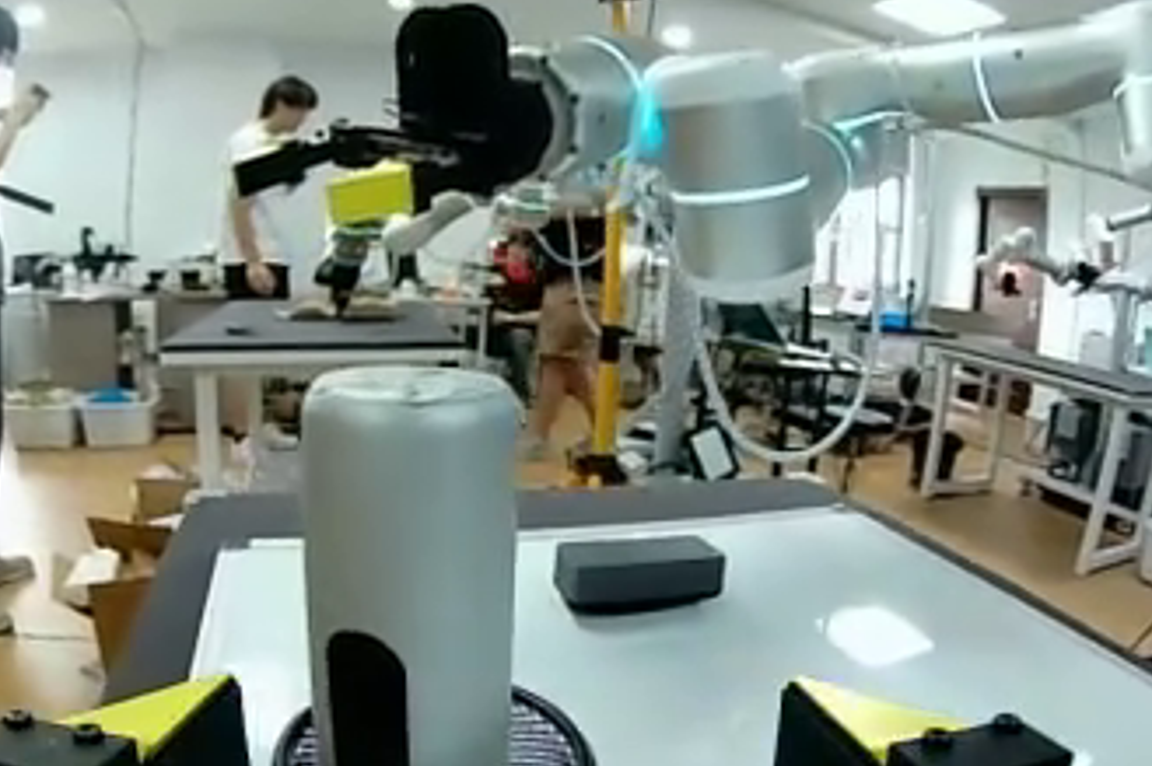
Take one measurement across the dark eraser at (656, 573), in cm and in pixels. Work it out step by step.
Physical size ≈ 11.4 cm
Opposite edges: (554, 581), (722, 568)
Apparent size = sqrt((722 - 554)^2 + (581 - 568)^2) = 169 px
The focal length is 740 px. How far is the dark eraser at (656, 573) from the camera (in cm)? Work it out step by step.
Depth = focal length * physical size / apparent size = 740 * 11.4 / 169 = 49.9 cm
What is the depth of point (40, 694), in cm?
143.2
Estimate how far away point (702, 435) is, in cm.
228.3
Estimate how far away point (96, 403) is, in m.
3.294
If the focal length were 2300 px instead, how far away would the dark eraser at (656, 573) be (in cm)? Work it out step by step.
Depth = focal length * physical size / apparent size = 2300 * 11.4 / 169 = 155.1 cm
